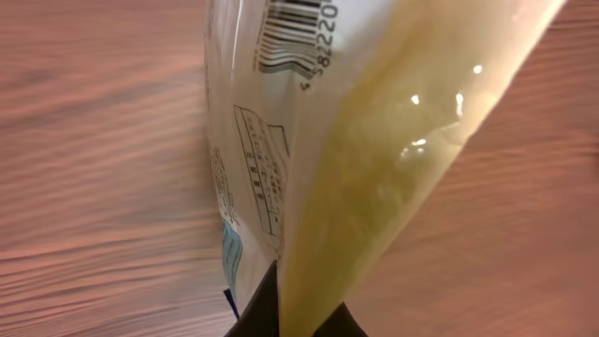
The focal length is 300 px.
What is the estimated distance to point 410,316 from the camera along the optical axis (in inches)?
11.64

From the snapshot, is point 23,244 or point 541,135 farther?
point 541,135

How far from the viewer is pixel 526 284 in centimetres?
32.7

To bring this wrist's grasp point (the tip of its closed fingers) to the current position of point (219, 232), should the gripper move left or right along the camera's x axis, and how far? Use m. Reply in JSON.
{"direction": "left", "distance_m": 0.063}

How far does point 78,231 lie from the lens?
224mm

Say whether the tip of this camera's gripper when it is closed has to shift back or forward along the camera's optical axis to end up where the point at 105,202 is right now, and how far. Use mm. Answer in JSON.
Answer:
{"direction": "forward", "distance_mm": 132}

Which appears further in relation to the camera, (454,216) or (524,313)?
(524,313)

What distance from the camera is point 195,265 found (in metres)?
0.24

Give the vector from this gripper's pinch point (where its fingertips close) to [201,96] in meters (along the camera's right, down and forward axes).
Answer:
(-0.074, -0.090, 0.142)

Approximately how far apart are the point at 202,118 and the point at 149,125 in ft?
0.13

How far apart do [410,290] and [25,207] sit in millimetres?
327

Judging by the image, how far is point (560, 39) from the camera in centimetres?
31.2

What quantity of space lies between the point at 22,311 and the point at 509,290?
0.44 m

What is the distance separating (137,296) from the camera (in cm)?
23.7

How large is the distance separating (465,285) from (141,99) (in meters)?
0.35

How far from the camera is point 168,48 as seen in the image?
8.98 inches

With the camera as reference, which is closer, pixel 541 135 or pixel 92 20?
pixel 92 20

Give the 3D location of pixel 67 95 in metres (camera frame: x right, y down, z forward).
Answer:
(-0.164, -0.051, 0.216)

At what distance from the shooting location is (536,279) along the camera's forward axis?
33.0 cm

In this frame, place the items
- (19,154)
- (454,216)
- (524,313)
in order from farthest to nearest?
1. (524,313)
2. (454,216)
3. (19,154)

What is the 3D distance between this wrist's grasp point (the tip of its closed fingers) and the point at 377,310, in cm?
23.0

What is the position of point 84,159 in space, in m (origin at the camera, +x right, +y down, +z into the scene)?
(-0.156, -0.006, 0.221)

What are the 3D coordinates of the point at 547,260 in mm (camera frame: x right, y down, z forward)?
(277, 103, 331)

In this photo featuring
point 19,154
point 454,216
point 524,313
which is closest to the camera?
point 19,154

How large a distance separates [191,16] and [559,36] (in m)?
0.36

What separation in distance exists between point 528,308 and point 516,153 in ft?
0.56

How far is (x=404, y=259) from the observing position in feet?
0.95
